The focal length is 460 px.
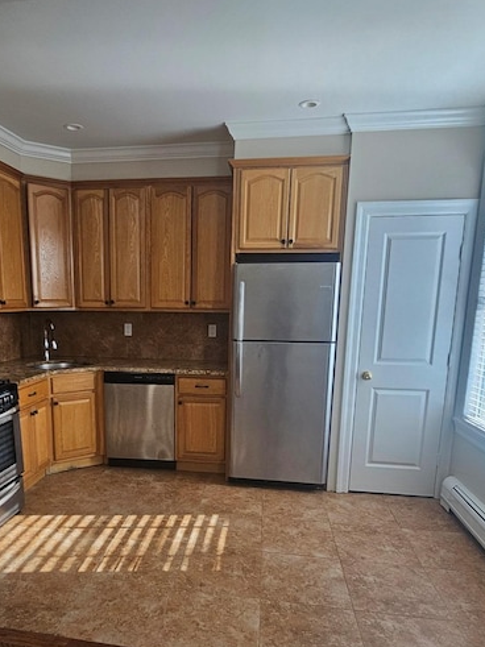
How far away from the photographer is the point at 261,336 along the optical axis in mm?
3553

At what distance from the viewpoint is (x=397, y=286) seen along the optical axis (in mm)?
3538

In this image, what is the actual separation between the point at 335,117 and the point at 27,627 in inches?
144

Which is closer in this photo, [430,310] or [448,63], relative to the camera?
[448,63]

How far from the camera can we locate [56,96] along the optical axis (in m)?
3.02

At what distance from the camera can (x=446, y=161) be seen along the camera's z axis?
11.5 ft

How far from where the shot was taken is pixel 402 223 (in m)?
3.52

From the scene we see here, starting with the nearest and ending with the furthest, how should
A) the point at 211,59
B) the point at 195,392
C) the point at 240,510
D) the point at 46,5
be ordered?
the point at 46,5, the point at 211,59, the point at 240,510, the point at 195,392

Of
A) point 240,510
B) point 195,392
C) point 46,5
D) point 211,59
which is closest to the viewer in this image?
point 46,5

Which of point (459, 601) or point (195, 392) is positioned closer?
point (459, 601)

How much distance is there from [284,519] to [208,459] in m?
0.98

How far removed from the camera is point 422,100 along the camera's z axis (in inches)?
132

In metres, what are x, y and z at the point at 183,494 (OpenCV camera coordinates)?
(-0.47, 1.35, 3.39)

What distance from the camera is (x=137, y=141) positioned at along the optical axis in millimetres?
3914

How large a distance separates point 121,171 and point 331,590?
3.61 metres

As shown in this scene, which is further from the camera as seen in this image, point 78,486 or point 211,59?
point 78,486

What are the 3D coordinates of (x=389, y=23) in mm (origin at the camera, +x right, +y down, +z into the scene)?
(644, -1352, 2415)

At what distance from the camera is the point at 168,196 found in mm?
4037

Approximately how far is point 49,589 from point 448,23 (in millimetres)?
3361

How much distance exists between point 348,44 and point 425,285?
1.65 m

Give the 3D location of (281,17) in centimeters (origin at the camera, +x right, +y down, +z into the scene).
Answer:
(15, -135, 231)

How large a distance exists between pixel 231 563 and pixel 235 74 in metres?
2.81

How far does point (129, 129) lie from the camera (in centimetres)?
365
